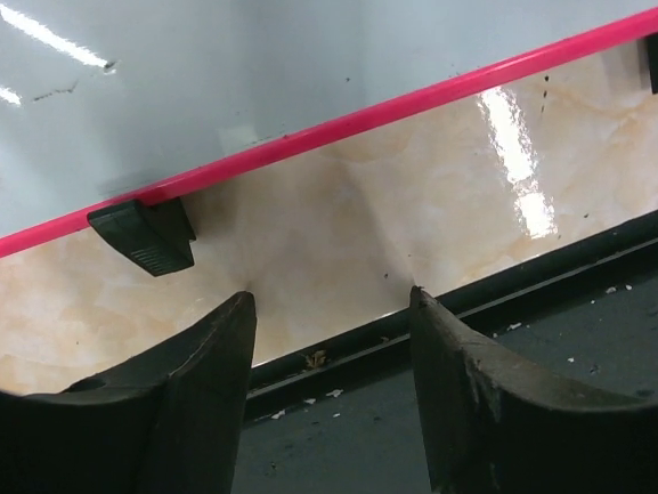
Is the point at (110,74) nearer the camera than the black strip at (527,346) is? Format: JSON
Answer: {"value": true}
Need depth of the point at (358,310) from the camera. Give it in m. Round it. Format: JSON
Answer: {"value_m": 0.15}
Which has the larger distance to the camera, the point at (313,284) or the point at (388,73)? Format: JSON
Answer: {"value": "point at (313,284)"}
